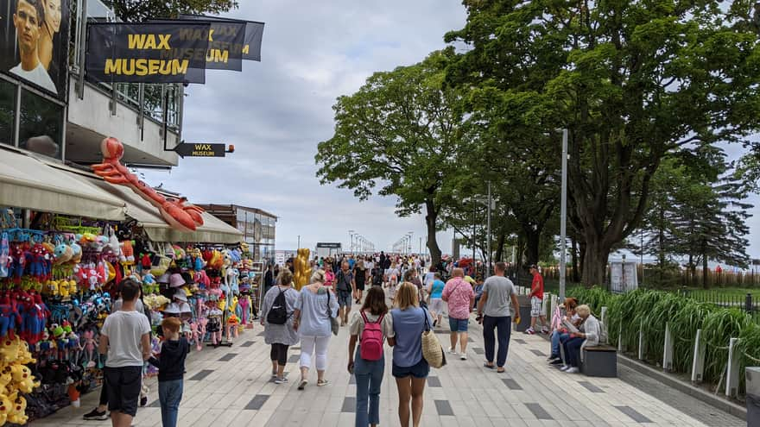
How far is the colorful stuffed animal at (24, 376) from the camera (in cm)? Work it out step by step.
Edges: (12, 364), (31, 392)
True size ≈ 32.9 cm
Size in pixels = sqrt((31 - 12)^2 + (392 - 364)^2) = 34 px
Focal length ≈ 620 px
Distance = focal length * true size / size in pixels = 620 * 32.9 / 34 = 599.9 cm
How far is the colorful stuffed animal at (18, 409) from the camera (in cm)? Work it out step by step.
Edges: (18, 394), (18, 424)
True size ≈ 29.6 cm
Size in pixels = 424 - 394 = 30 px
Distance = focal length * true size / size in pixels = 620 * 29.6 / 30 = 611.7 cm
